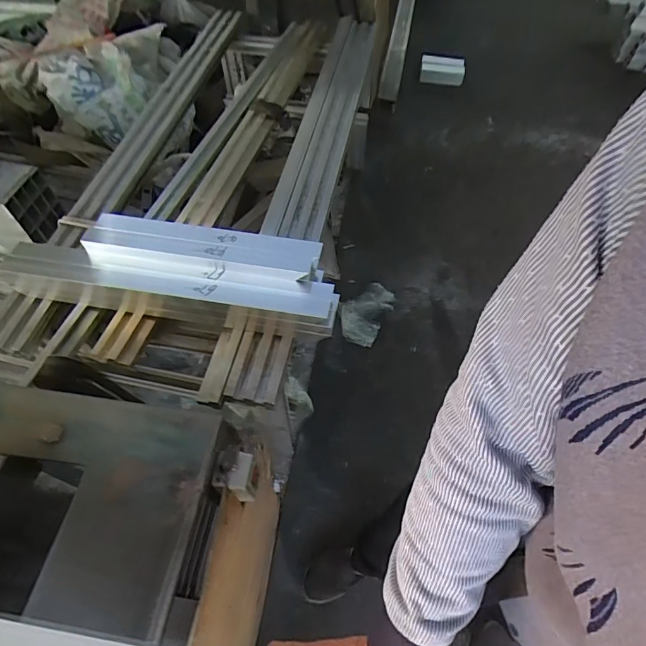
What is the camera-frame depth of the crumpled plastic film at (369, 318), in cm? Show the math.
Edge pixels: (380, 283), (347, 341)
Physical span parallel to the image plane ≈ 24.6 cm
Span in pixels = sqrt((380 - 347)^2 + (341 - 283)^2) = 67 px
Focal length ≈ 430 px
Distance = focal length * physical span / span in pixels = 430 * 24.6 / 67 = 157.9 cm
